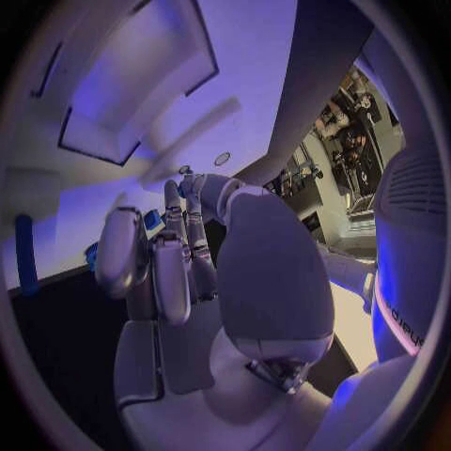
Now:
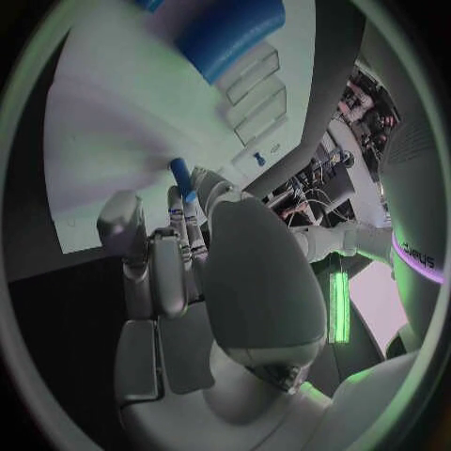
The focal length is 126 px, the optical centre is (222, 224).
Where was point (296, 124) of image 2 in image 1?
[261, 122]
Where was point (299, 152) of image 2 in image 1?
[268, 162]
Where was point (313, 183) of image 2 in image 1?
[281, 194]
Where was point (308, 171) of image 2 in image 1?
[277, 182]
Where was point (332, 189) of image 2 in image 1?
[300, 201]
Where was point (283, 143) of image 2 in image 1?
[239, 150]
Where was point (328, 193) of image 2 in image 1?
[296, 204]
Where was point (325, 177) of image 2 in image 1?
[294, 188]
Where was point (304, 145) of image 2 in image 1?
[274, 155]
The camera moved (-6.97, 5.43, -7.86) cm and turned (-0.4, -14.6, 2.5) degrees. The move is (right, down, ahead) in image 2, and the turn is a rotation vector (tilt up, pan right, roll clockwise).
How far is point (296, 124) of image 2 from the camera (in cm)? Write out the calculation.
Match in image 1: (261, 122)
Lens distortion: too large to triangulate
Estimated depth ≈ 19.1 cm
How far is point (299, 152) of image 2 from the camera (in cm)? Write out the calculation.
Match in image 1: (268, 162)
Lens distortion: too large to triangulate
Estimated depth ≈ 34.8 cm
